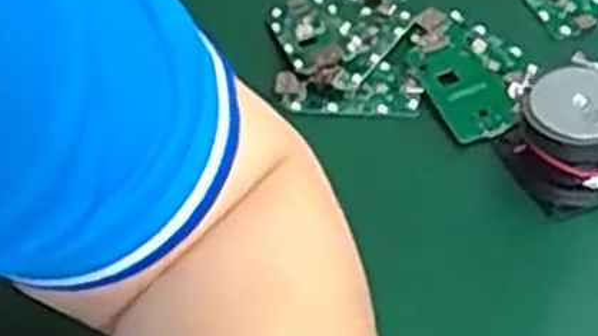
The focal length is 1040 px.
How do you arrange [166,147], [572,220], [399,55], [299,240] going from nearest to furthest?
1. [166,147]
2. [299,240]
3. [572,220]
4. [399,55]

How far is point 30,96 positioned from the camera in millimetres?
249

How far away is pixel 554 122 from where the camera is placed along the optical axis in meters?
0.39

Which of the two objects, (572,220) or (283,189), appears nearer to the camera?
(283,189)

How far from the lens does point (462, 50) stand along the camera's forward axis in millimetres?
469

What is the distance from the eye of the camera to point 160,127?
275 mm

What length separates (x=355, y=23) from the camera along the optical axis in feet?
1.61

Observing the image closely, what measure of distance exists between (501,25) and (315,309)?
0.23 m

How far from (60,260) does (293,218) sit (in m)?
0.07

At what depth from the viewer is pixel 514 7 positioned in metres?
0.49

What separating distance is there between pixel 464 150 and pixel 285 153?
13.6cm

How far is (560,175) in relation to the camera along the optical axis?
40.4 centimetres

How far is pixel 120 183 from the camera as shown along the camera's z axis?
0.27m

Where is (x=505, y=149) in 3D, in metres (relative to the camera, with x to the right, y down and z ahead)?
(0.085, -0.008, 0.422)

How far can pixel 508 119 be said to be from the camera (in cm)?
43.3

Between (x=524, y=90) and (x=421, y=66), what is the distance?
0.07m

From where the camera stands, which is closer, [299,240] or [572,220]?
[299,240]

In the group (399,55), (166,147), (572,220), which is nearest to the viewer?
(166,147)

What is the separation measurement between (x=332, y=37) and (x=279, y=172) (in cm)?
17.3

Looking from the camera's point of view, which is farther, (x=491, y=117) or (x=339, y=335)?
(x=491, y=117)

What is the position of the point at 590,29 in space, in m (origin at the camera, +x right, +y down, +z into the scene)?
(0.134, -0.064, 0.472)

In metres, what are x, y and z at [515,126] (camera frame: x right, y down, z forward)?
(0.090, -0.017, 0.428)

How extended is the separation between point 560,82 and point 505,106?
3.5cm
